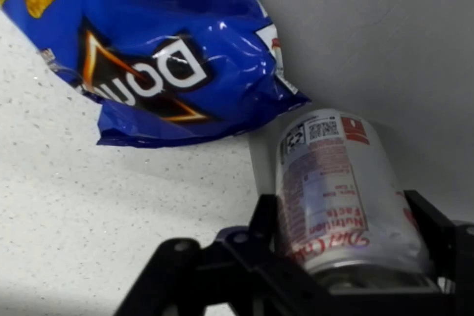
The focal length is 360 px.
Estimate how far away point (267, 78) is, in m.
0.17
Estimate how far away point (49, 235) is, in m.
0.28
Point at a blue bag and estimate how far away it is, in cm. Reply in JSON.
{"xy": [229, 63], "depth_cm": 16.4}
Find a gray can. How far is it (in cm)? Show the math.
Location: (336, 181)
Endpoints: (278, 209), (403, 195)
Apparent size = √((403 − 278)² + (209 − 195)²) = 126 px
True size ≈ 5.2 cm
Depth = focal length × true size / apparent size = 360 × 5.2 / 126 = 14.9 cm
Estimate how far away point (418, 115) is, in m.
0.23
